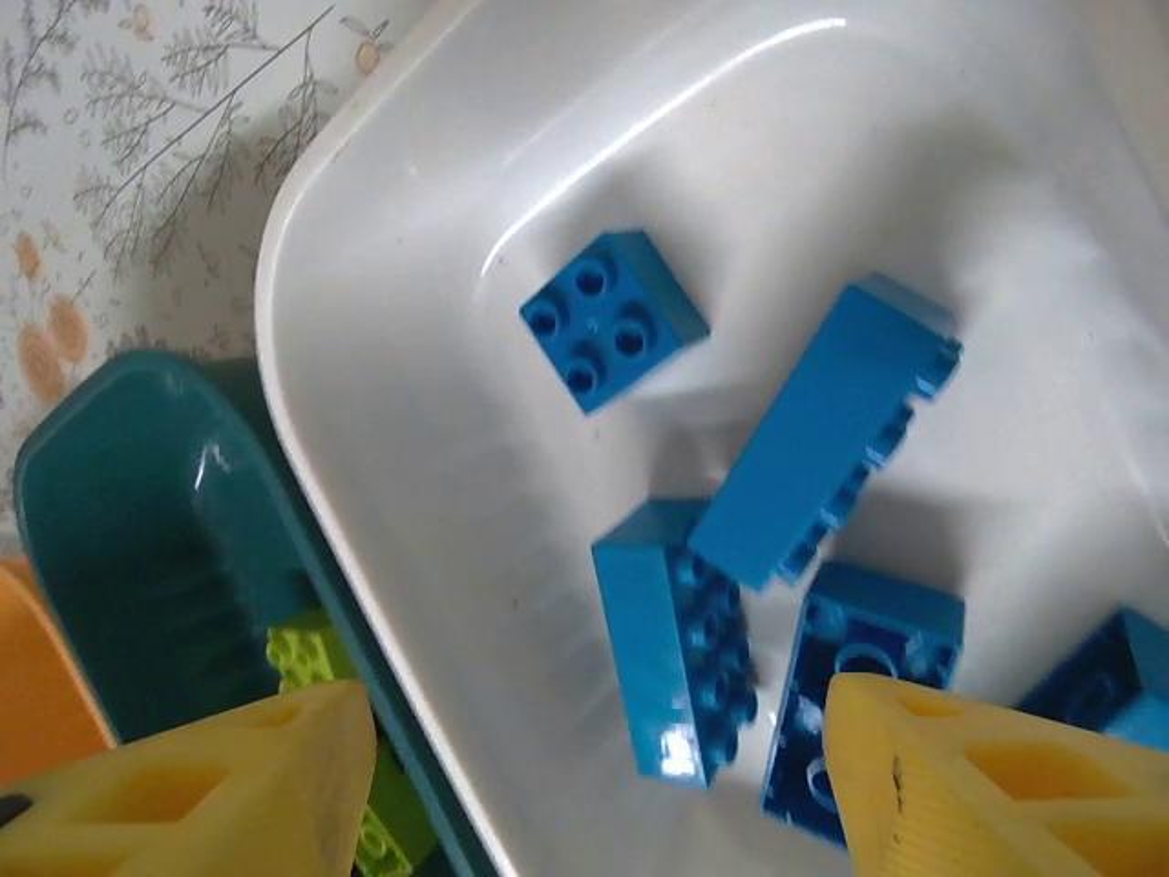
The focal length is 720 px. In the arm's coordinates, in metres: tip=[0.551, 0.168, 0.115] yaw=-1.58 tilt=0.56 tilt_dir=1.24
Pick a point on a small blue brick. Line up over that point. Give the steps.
Small blue brick: at (676, 622)
Going straight down, the gripper lands at: (754, 539)
Gap right in the image ≈ -0.017 m
Gap up in the image ≈ -0.023 m
Image right, in the arm's axes = (cos(yaw), sin(yaw)) = (cos(-1.58), sin(-1.58)) = (-0.009, -1.000)
Image up, in the arm's axes = (-sin(yaw), cos(yaw)) = (1.000, -0.009)
Move = gap right × image right + gap up × image up = -0.017 × (-0.009, -1.000) + (-0.023) × (1.000, -0.009) = (-0.023, 0.017) m
New position = tip + move = (0.551, 0.168) + (-0.023, 0.017) = (0.528, 0.185) m
Length of the move = √((-0.023)² + 0.017²) = 0.029 m
Lined up before the move (within 0.02 m)? 0.029 ≥ 0.02, so no
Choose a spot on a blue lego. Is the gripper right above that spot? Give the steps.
Blue lego: at (614, 315)
Going straight down, the gripper lands at: (754, 539)
Gap right in the image ≈ -0.038 m
Gap up in the image ≈ 0.044 m
Image right, in the arm's axes = (cos(yaw), sin(yaw)) = (cos(-1.58), sin(-1.58)) = (-0.009, -1.000)
Image up, in the arm's axes = (-sin(yaw), cos(yaw)) = (1.000, -0.009)
Move = gap right × image right + gap up × image up = -0.038 × (-0.009, -1.000) + 0.044 × (1.000, -0.009) = (0.044, 0.038) m
New position = tip + move = (0.551, 0.168) + (0.044, 0.038) = (0.595, 0.206) m
Length of the move = √(0.044² + 0.038²) = 0.058 m
Lined up (within 0.02 m)? 0.058 ≥ 0.02, so no
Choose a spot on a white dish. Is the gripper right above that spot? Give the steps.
White dish: at (797, 147)
Going straight down, the gripper lands at: (754, 539)
Gap right in the image ≈ -0.004 m
Gap up in the image ≈ 0.079 m
Image right, in the arm's axes = (cos(yaw), sin(yaw)) = (cos(-1.58), sin(-1.58)) = (-0.009, -1.000)
Image up, in the arm's axes = (-sin(yaw), cos(yaw)) = (1.000, -0.009)
Move = gap right × image right + gap up × image up = -0.004 × (-0.009, -1.000) + 0.079 × (1.000, -0.009) = (0.079, 0.003) m
New position = tip + move = (0.551, 0.168) + (0.079, 0.003) = (0.630, 0.171) m
Length of the move = √(0.079² + 0.003²) = 0.079 m
Lined up (within 0.02 m)? 0.079 ≥ 0.02, so no
